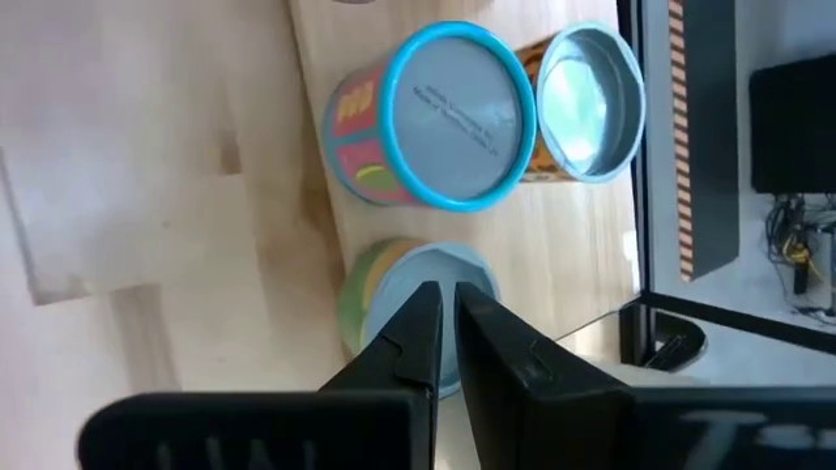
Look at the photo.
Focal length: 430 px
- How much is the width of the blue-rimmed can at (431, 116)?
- 5.8cm.
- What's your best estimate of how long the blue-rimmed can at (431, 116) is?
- 8.3cm.
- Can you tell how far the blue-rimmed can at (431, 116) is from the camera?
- 14.4cm.
